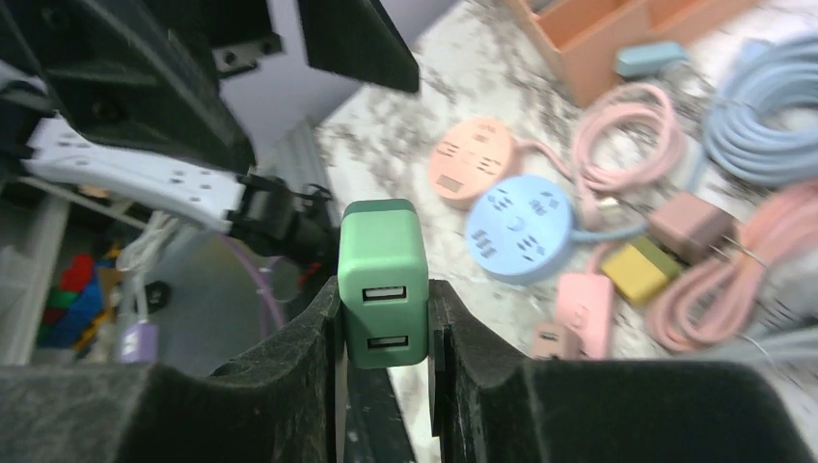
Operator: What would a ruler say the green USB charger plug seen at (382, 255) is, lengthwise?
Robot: about 5 cm
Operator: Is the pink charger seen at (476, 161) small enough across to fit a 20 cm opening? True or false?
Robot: true
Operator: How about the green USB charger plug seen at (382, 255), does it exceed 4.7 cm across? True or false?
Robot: false
